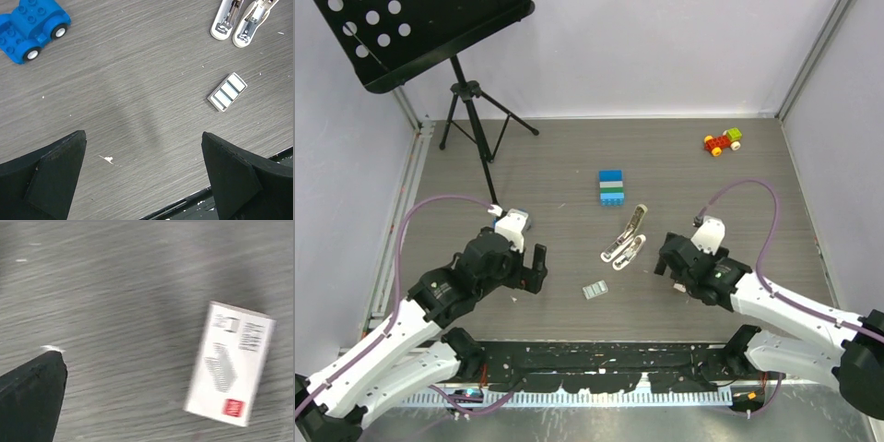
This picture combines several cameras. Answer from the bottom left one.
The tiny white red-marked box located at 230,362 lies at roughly 18.4 cm from the camera.
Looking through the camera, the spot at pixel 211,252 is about 19.6 cm away.
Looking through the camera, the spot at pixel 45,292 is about 22.0 cm away.
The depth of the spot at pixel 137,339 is 21.1 cm.
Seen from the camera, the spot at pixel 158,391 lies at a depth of 21.2 cm.
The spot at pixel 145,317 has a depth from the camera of 20.8 cm.
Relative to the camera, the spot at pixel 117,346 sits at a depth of 21.4 cm.
